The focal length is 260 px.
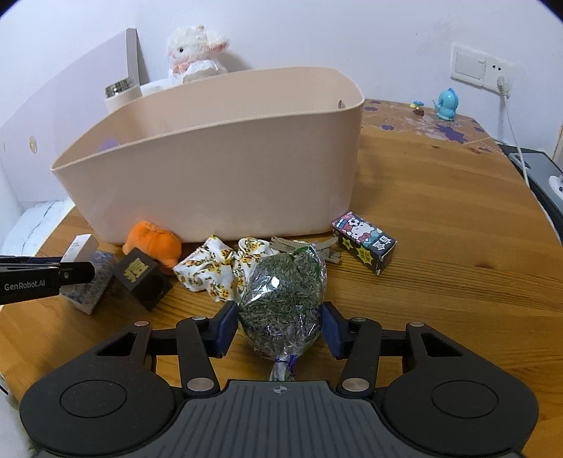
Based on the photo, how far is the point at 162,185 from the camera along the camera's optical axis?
0.178 meters

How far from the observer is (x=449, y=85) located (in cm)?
41.7

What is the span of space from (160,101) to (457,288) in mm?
413

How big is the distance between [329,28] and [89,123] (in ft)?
2.474

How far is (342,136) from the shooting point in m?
0.156

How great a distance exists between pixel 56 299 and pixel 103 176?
17.2 centimetres

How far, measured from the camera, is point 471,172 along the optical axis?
11.32 inches

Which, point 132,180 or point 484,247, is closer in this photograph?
point 132,180

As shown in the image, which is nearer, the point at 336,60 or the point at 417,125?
the point at 417,125

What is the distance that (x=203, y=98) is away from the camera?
30.4 cm

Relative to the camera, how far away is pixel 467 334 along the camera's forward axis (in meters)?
0.152

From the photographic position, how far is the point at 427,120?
0.417m

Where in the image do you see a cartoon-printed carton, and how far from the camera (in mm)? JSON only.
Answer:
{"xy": [364, 241], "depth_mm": 195}

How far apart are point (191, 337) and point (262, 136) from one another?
12.1 cm

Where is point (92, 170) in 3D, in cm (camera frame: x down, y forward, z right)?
(-6.1, 16.4, -14.8)

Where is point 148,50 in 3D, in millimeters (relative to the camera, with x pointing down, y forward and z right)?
(-544, 507, -361)

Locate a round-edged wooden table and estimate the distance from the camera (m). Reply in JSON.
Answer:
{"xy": [440, 218], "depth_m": 0.236}

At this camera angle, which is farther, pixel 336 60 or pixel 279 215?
pixel 336 60

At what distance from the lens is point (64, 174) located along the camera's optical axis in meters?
0.167
